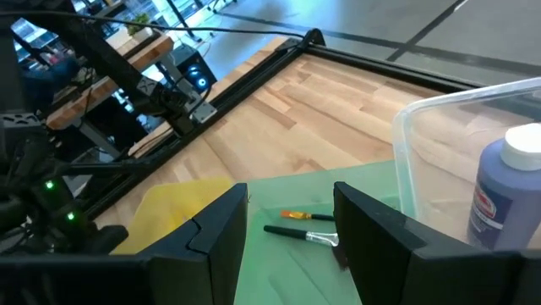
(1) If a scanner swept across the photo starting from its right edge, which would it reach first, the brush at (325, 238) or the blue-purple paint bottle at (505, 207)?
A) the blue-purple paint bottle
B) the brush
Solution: A) the blue-purple paint bottle
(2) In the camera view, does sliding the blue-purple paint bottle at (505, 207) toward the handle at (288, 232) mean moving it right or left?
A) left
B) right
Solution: A) left
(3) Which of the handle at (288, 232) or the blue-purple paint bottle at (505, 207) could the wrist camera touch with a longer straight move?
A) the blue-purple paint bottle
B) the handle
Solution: B) the handle
